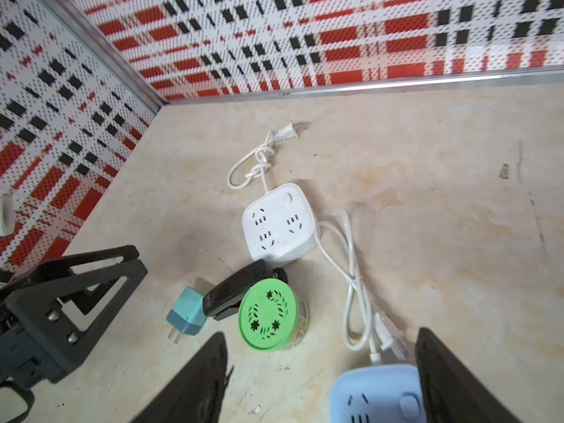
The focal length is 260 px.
distance camera to the spot at pixel (410, 56) (m)	0.42
which farther the spot at pixel (28, 131) or the blue socket block at (377, 397)	spot at pixel (28, 131)
measured depth of the plug at (186, 311) (m)	0.35
the white square socket block at (278, 224) z distance from camera (m)	0.35
far object the spot at pixel (474, 207) vs the spot at pixel (244, 74)	spot at pixel (244, 74)
distance camera to the spot at pixel (536, 108) (m)	0.29
the spot at pixel (195, 277) observed depth (m)	0.41
the blue socket block at (377, 397) distance from the white square socket block at (278, 224) (m)	0.21
